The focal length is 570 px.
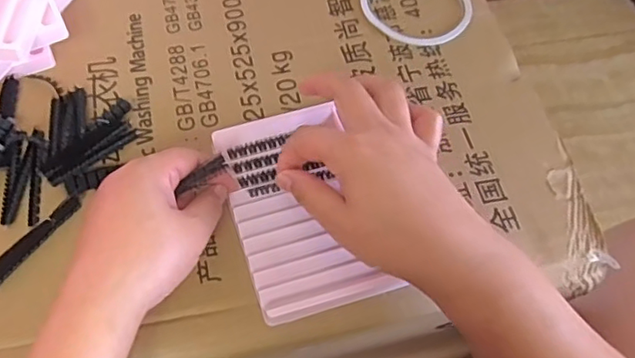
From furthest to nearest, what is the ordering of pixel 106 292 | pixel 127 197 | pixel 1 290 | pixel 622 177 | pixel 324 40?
pixel 622 177, pixel 324 40, pixel 1 290, pixel 127 197, pixel 106 292

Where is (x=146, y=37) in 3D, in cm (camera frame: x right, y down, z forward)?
(-14.7, -12.2, 46.7)

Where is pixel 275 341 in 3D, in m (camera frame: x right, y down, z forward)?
(-0.029, 0.104, 0.379)

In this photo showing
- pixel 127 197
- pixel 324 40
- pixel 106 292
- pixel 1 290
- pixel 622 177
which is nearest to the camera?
pixel 106 292

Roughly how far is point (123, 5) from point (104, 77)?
0.267 feet

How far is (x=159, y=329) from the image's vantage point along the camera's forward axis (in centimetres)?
36.4

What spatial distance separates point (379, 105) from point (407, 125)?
0.072 ft

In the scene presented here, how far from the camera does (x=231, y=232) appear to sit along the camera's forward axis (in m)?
0.399

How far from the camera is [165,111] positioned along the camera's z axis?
1.434 feet

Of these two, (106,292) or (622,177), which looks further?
(622,177)

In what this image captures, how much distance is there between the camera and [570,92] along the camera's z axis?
4.061ft

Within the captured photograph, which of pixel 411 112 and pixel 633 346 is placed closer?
pixel 411 112

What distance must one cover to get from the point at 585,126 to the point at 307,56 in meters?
0.917

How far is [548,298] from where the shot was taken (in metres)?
0.332

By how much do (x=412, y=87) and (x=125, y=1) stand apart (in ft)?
0.857

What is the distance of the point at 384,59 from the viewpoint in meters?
0.483

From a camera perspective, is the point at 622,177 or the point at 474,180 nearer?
the point at 474,180

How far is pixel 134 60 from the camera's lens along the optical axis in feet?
1.495

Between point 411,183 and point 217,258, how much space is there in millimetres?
143

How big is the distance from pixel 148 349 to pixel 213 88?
0.674 feet

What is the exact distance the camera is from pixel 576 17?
1.303m

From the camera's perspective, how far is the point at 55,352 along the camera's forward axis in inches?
10.93

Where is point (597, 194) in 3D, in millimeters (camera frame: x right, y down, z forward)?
(503, 22, 1137)
